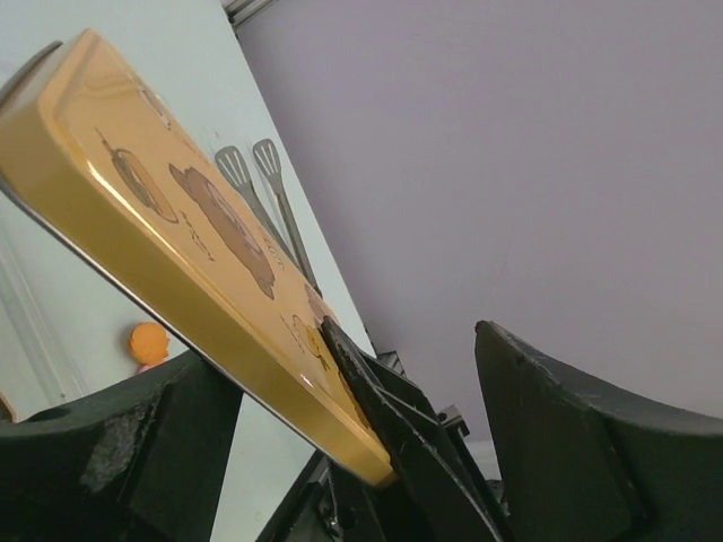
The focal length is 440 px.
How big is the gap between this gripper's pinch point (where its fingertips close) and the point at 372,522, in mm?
93

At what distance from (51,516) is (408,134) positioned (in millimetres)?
800

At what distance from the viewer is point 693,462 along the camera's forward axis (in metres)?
0.05

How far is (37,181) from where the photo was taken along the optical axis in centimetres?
7.6

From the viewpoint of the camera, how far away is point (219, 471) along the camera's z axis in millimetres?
114

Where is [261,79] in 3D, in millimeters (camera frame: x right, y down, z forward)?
(-202, -379, 853)

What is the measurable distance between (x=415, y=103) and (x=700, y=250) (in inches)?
20.81

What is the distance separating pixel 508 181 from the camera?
76.6 centimetres

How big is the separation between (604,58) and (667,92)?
0.10 m

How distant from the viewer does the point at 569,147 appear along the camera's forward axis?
0.72 meters

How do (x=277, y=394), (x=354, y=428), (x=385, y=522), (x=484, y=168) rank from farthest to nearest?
(x=484, y=168) > (x=385, y=522) > (x=354, y=428) > (x=277, y=394)

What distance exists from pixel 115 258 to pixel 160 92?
577mm

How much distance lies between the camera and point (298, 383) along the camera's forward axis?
0.417ft

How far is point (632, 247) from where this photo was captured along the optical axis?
0.74 meters

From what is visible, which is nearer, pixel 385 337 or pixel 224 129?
pixel 224 129

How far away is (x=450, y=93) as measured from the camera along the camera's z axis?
0.75 metres

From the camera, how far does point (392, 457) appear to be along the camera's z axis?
0.18 meters

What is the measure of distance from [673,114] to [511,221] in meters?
0.28

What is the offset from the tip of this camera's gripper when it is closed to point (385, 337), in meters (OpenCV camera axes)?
(0.046, 0.116, 0.795)

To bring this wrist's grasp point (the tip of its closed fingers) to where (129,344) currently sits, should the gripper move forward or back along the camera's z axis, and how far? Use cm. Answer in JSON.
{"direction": "forward", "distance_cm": 27.0}

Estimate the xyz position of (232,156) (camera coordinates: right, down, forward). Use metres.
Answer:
(-0.197, -0.175, 0.652)

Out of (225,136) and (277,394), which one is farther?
(225,136)

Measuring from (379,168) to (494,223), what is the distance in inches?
9.26

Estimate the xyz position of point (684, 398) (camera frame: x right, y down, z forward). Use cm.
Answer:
(57.7, 22.4, 79.1)

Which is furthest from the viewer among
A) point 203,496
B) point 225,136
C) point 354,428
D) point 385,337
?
point 385,337

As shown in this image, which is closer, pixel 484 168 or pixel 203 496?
pixel 203 496

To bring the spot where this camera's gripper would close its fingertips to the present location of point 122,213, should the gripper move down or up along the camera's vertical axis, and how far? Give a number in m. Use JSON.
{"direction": "up", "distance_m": 0.029}
